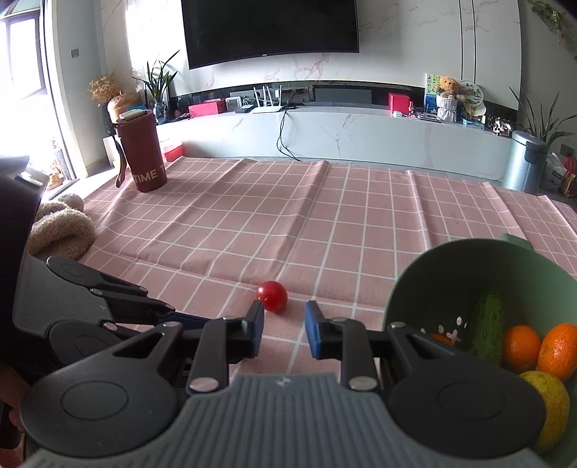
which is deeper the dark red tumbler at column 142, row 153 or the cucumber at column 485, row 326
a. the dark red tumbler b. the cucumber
a
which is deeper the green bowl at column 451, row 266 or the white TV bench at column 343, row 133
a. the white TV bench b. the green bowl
a
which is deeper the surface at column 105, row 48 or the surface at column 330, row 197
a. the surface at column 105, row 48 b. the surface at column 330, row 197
a
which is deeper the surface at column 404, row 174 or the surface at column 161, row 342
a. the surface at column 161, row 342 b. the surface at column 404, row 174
b
